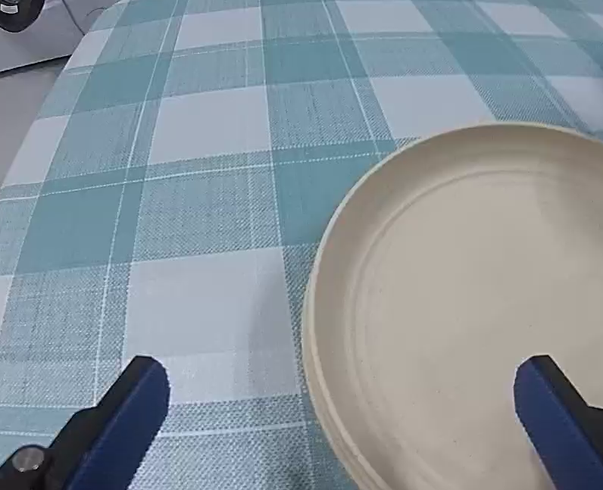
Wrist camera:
The surface at column 319, row 304 is less than 9 centimeters from camera, true? Reply YES or NO.
Answer: NO
Can you tell how far the surface at column 597, row 304 is from the camera? No need to be exact.
Answer: 19 centimeters
depth from camera for the surface at column 465, row 10
No need to be exact.
Answer: 41 centimeters
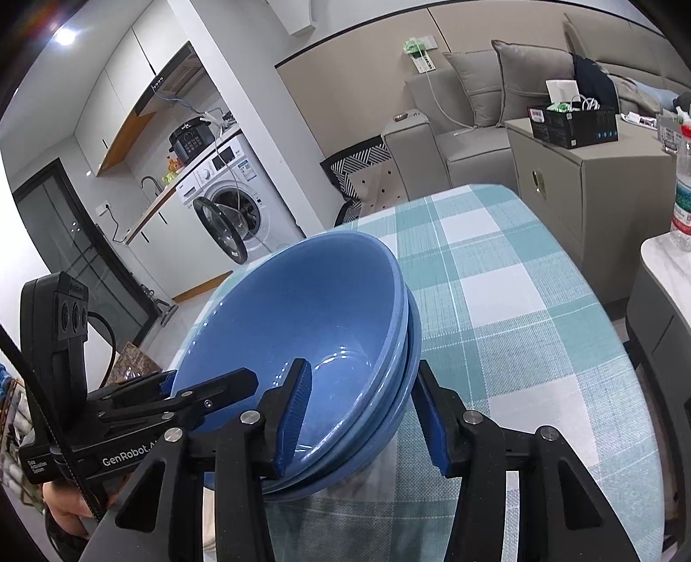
The surface at column 532, row 279 is less than 10 centimeters from camera, true? Reply YES or NO.
Answer: NO
Can you tell how far the surface at column 584, row 247 is from the camera? No need to be exact.
Answer: 37 centimeters
depth from camera for the surface at column 289, row 353
No need to be exact.
Answer: 21 centimeters
